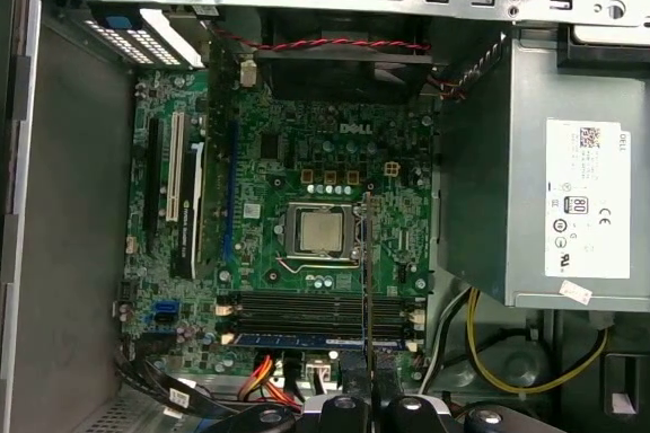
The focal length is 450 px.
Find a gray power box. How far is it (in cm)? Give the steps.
Position in the image: (555, 219)
Edge pixels: (552, 308), (559, 67)
Apparent span = √((559 − 552)² + (308 − 67)²) = 241 px
Physical span ≈ 12.0 cm
Distance = focal length × physical span / apparent span = 450 × 12.0 / 241 = 22.4 cm
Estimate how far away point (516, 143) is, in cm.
22.3
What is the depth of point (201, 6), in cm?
21.3
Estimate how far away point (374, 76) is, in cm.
26.8
